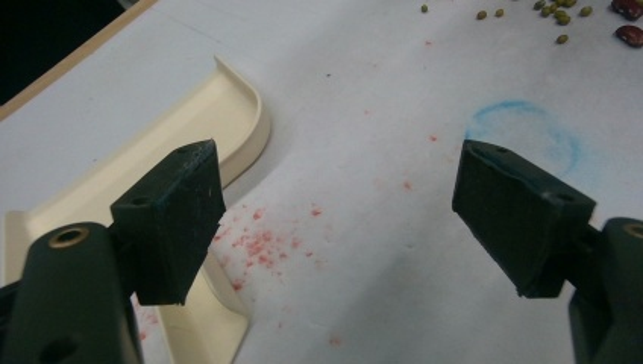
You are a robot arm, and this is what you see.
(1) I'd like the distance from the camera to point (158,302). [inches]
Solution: It's roughly 3.2 inches from the lens.
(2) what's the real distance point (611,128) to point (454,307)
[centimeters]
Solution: 10.4 centimeters
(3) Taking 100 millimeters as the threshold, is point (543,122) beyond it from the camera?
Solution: yes
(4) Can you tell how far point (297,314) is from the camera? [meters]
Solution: 0.141 meters from the camera.
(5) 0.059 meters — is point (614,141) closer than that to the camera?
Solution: no
